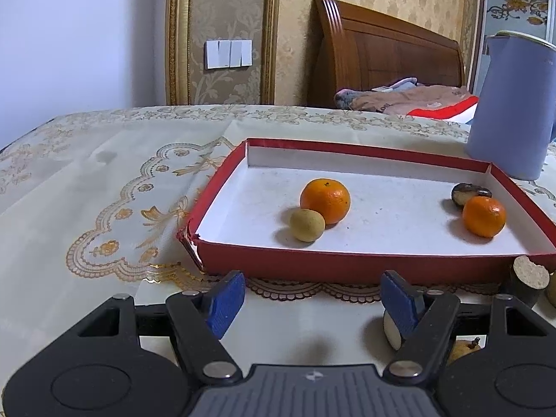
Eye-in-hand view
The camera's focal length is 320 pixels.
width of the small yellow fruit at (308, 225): 1 inch
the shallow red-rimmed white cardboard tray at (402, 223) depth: 11 inches
